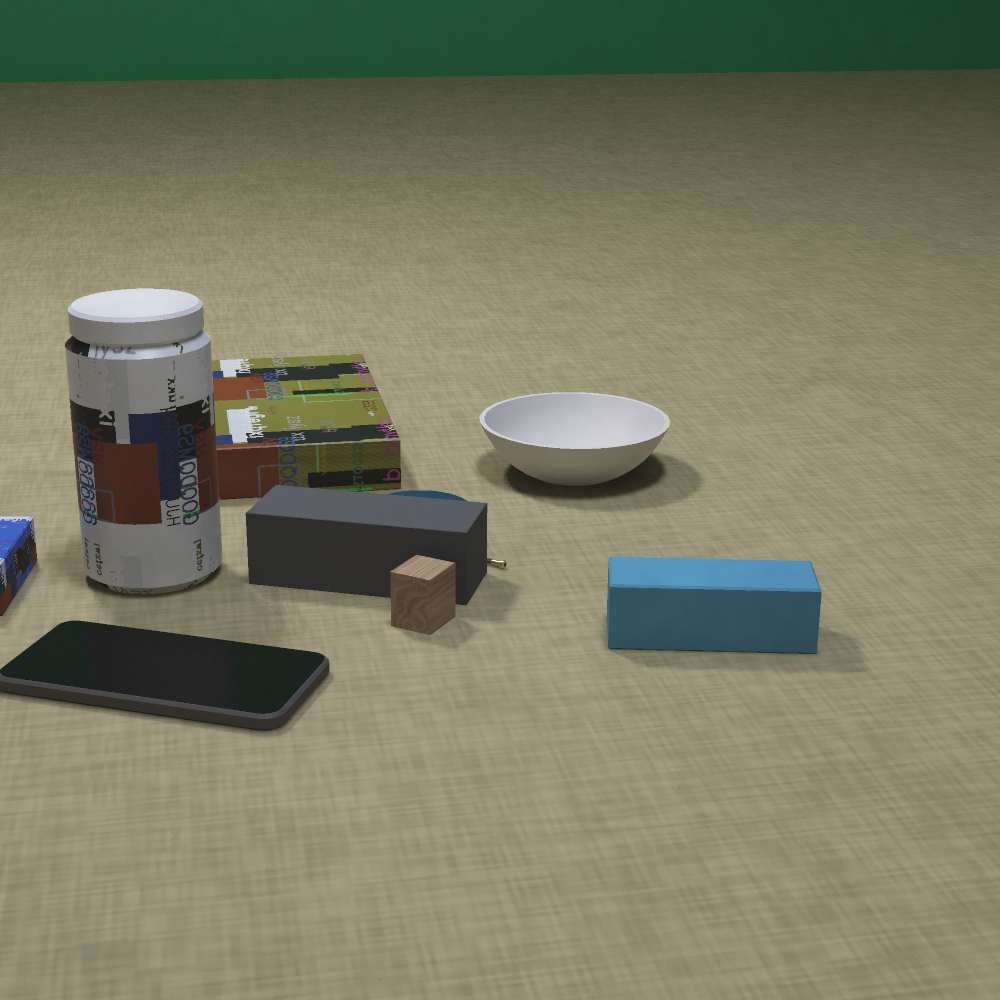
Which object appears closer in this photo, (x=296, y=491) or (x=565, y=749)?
(x=565, y=749)

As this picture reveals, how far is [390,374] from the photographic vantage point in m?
1.262

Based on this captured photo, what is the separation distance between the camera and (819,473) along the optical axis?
105.4 centimetres

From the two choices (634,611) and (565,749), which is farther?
(634,611)

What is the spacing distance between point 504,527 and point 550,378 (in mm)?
316

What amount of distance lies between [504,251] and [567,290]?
0.184 meters

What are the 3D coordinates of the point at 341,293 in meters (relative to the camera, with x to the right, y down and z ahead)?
(-0.144, -0.188, 1.515)

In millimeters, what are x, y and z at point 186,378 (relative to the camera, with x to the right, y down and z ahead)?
(-157, -61, 833)

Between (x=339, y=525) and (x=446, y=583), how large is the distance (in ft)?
0.227

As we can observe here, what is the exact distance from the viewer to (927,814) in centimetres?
66.4

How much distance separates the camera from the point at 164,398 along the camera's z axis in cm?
82.8

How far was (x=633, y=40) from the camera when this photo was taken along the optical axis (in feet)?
10.958

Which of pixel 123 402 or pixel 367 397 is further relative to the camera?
pixel 367 397

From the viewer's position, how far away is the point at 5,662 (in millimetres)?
789

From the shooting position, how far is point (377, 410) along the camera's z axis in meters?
1.064

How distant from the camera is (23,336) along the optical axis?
136.2 centimetres

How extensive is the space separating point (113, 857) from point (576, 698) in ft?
0.741
